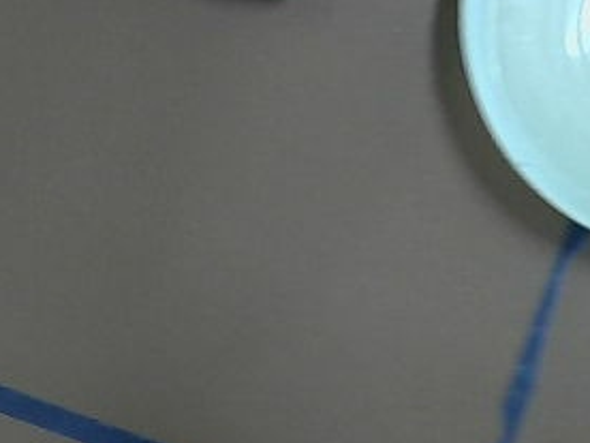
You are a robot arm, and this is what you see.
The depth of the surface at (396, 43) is 15.5 inches.
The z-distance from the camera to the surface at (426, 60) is 15.5 inches.
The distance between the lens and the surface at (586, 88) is 15.3 inches.
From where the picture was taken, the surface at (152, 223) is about 15.3 inches away.
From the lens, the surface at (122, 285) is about 15.2 inches away.
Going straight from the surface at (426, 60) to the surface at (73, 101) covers 5.5 inches.
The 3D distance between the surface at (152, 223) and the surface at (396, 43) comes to 4.7 inches.
